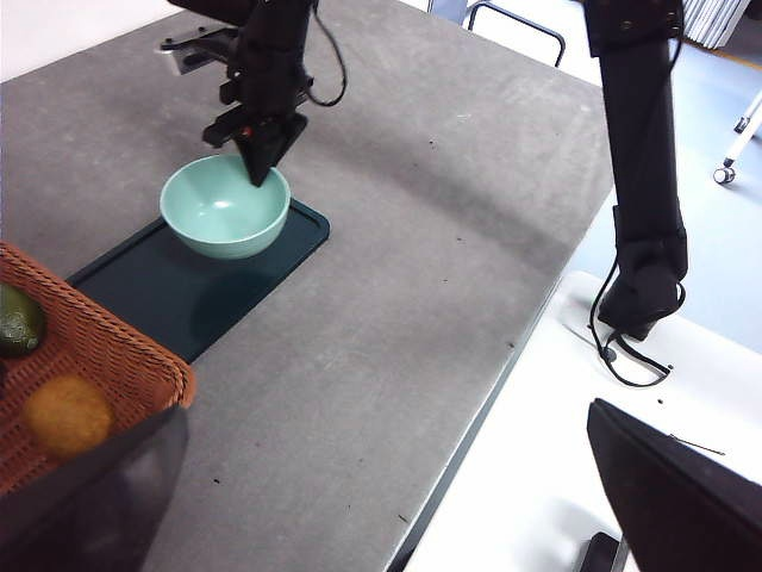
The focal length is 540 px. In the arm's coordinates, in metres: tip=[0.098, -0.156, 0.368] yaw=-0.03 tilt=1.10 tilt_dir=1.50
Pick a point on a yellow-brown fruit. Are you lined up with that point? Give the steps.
Yellow-brown fruit: pixel (66, 414)
Spot straight below the gripper: below the image
Gap right in the image ~ -0.228 m
Gap up in the image ~ 0.150 m
Image right, in the arm's axes = (cos(yaw), sin(yaw)) = (cos(-0.03), sin(-0.03)) = (1.000, -0.030)
Image up, in the arm's axes = (-sin(yaw), cos(yaw)) = (0.030, 1.000)
Move = gap right * image right + gap up * image up = -0.228 * (1.000, -0.030) + 0.150 * (0.030, 1.000) = (-0.224, 0.157) m
New position = tip + move = (0.098, -0.156) + (-0.224, 0.157) = (-0.126, 0.001) m
Distance to move = sqrt((-0.224)**2 + 0.157**2) = 0.274 m
Lined up (within 0.02 m)? 0.274 >= 0.02, so no
